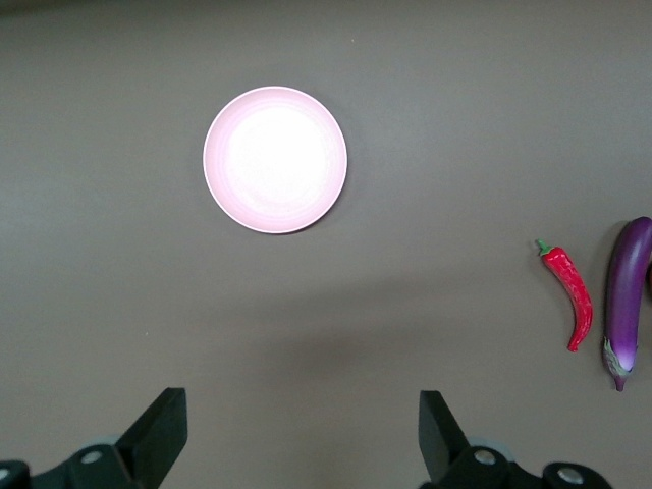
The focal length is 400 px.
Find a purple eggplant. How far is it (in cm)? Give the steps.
Position in the image: (630, 259)
Edge pixels: (612, 376), (636, 219)
Apparent size = √((636 − 612)² + (376 − 219)²) = 159 px
Physical size ≈ 22.4 cm
Distance = focal length × physical size ÷ apparent size = 400 × 22.4 ÷ 159 = 56.4 cm
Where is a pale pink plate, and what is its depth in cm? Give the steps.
Position in the image: (275, 148)
Edge pixels: (275, 87), (275, 232)
Apparent size = 232 − 87 = 145 px
Physical size ≈ 19.7 cm
Distance = focal length × physical size ÷ apparent size = 400 × 19.7 ÷ 145 = 54.3 cm
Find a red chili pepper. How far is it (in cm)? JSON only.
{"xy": [555, 259], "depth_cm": 54.2}
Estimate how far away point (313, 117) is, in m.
0.542
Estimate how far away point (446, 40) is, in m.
0.536
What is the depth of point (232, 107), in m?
0.532
